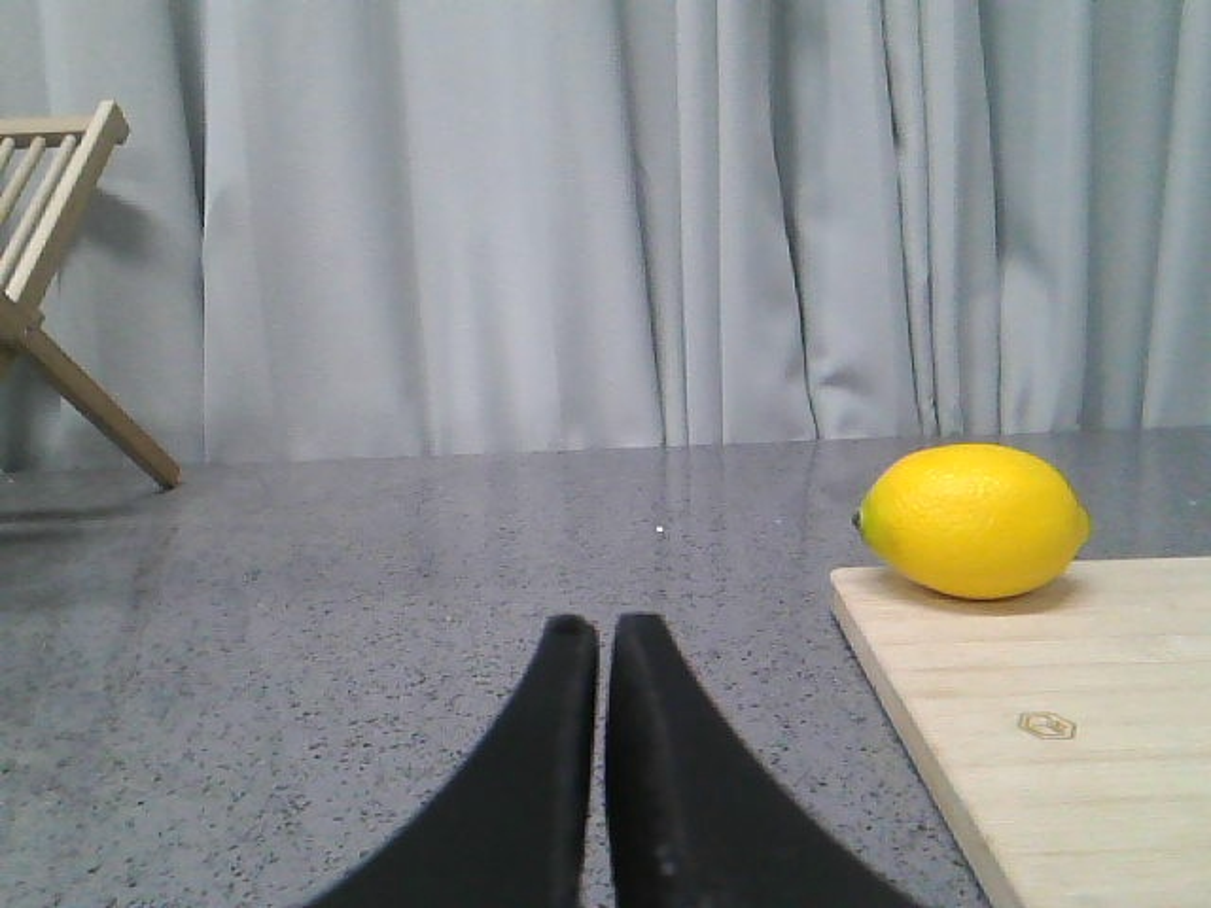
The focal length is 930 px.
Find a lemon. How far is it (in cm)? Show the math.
Pixel: (977, 521)
Opposite edges: (926, 586), (1022, 453)
Apparent span = √((1022 - 926)² + (586 - 453)²) = 164 px
True span ≈ 6.8 cm
Depth = focal length · true span / apparent span = 930 · 6.8 / 164 = 38.6 cm
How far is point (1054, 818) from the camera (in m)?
0.257
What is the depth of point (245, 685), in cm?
39.5
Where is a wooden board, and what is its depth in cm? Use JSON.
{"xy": [1049, 710], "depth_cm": 31.0}
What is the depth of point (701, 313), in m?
0.734
